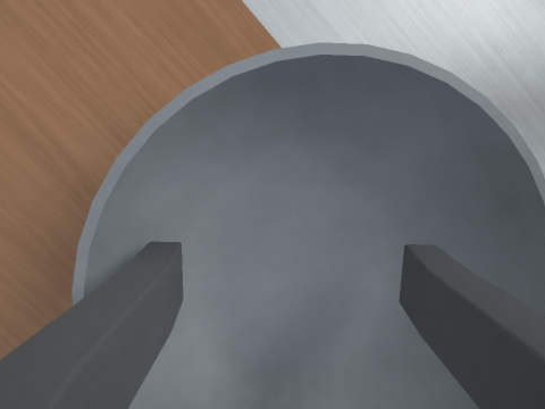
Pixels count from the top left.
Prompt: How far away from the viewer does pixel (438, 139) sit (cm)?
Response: Around 14.5 cm.

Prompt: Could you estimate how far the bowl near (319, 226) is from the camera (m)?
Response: Around 0.161 m.

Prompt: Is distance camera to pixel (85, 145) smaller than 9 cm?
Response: No.

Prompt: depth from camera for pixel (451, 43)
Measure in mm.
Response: Around 162 mm.

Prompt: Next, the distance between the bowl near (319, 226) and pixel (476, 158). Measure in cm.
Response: Around 5.4 cm.

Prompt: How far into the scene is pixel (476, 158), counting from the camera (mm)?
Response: Around 143 mm.

